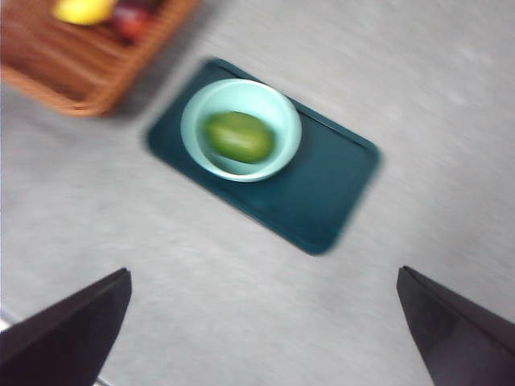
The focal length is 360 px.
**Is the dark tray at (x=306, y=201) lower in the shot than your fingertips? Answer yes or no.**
No.

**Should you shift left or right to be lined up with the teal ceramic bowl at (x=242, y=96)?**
Looks like left.

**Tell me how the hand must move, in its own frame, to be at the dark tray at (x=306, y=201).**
Move the gripper 5.1 centimeters to the right, 9.5 centimeters down and 29.4 centimeters forward.

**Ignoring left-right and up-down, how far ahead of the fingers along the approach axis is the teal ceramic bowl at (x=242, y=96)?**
33.6 centimeters or so.

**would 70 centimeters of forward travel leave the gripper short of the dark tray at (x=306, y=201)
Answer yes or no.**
No.

